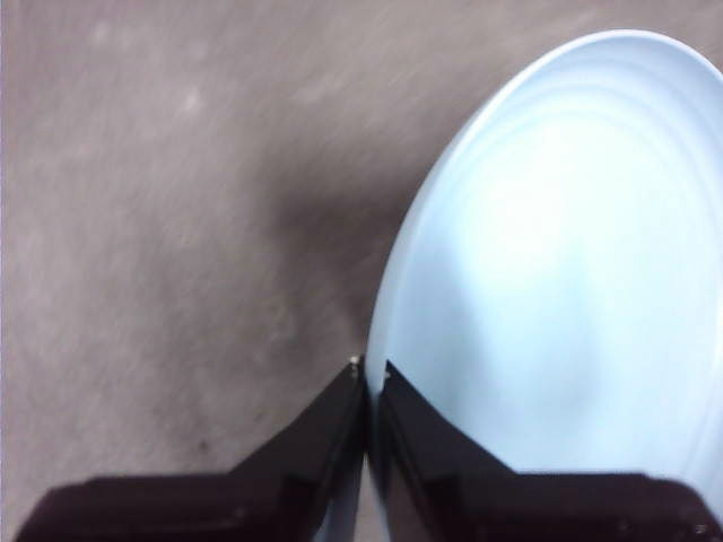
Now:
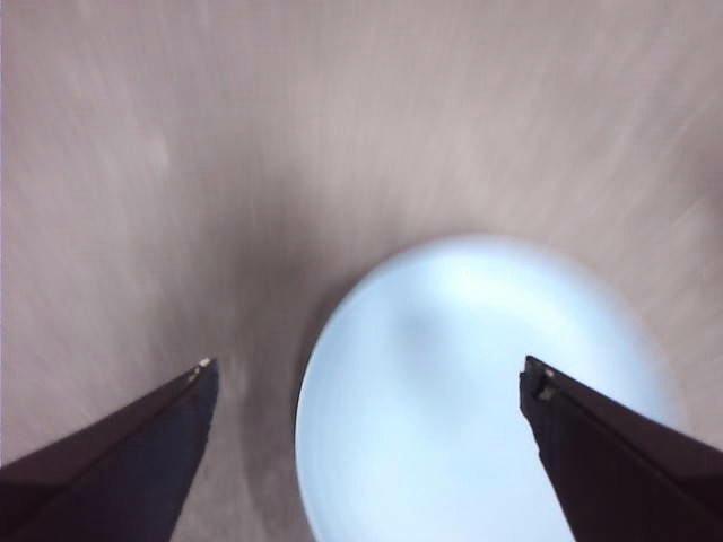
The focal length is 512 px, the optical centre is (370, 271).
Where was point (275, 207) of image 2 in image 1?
[313, 145]
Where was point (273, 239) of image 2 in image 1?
[313, 180]
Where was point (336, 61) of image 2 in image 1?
out of view
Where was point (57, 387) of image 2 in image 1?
[108, 338]
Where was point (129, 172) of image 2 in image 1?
[163, 119]
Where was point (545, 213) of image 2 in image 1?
hidden
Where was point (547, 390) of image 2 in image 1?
on the gripper
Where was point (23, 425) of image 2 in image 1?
[77, 375]
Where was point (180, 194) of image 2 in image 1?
[215, 139]
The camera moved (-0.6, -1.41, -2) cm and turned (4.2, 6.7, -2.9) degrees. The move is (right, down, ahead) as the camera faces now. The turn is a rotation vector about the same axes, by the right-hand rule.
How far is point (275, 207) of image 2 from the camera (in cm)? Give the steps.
Match in image 1: (313, 145)
Lens distortion: small
Without the rotation = (313, 145) rotated by (-4.2, -6.7, 2.9) degrees = (258, 178)
Parallax in y = 178 − 207 = -29 px
Pixels from centre = 178 − 271 = -93 px
Depth = (focal length × move down − pixels from centre × move ahead) ÷ parallax = (512 × (-1.41) − (-93) × (-2)) ÷ (-29) = (-721.92 − 186) ÷ (-29) = -907.92 ÷ (-29) = 31.3 cm
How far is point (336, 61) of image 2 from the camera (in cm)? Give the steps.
Match in image 1: out of view, so can't triangulate
Depth by eye ≈ 36.8 cm
